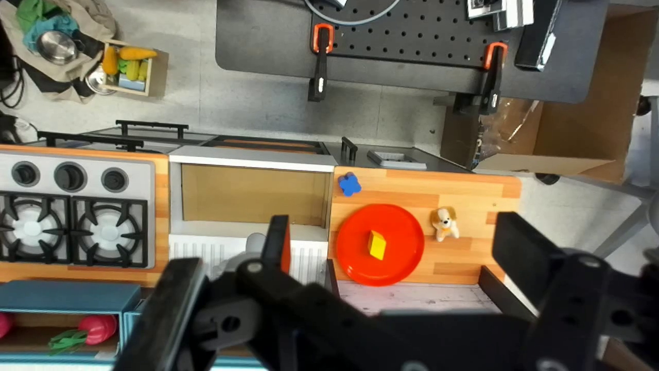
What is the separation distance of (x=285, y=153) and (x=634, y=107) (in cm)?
91.6

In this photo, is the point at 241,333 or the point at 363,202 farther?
the point at 363,202

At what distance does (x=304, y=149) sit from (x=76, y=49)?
757 millimetres

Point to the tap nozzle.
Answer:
[256,242]

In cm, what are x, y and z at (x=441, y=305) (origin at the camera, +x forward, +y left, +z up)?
(73.6, -21.9, -23.3)

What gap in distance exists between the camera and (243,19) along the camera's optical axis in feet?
1.996

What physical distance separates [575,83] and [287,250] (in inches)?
29.69

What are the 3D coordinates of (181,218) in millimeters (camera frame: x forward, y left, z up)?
(844, 329, -74)

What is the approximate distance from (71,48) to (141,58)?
22.7cm

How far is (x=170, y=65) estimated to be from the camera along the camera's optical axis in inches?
48.62

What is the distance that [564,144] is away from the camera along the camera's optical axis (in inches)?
47.93

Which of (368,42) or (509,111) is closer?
(368,42)

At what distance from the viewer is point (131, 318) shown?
673 millimetres

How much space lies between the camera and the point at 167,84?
4.084 feet

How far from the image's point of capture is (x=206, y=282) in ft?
0.359

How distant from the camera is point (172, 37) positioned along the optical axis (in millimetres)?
1218

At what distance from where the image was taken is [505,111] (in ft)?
4.311
